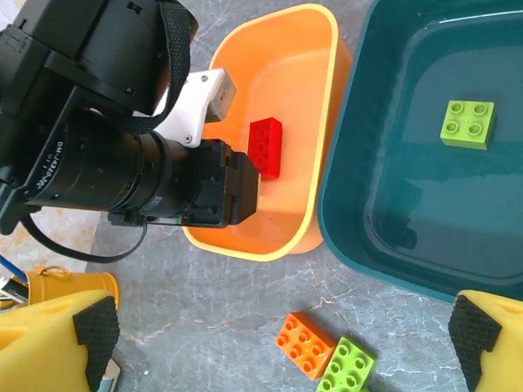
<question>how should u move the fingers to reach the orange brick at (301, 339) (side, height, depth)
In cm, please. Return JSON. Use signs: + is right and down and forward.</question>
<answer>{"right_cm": 1.6, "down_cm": 18.6, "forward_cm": 13.9}</answer>
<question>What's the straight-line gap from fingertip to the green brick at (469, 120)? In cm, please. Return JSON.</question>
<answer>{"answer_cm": 23.3}</answer>
